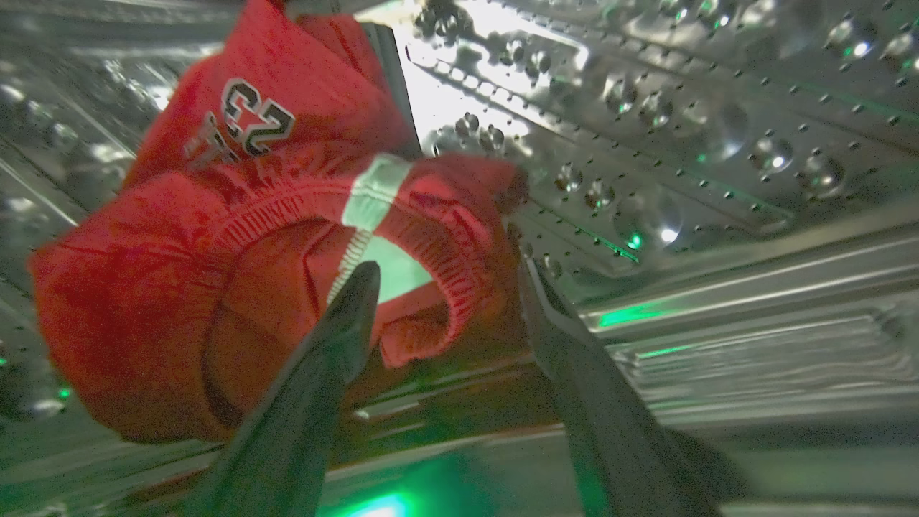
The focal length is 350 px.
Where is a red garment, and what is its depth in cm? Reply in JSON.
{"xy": [187, 282], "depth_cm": 17.6}
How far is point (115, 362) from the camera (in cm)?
16.0
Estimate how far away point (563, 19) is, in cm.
19.6
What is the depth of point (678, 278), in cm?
16.4
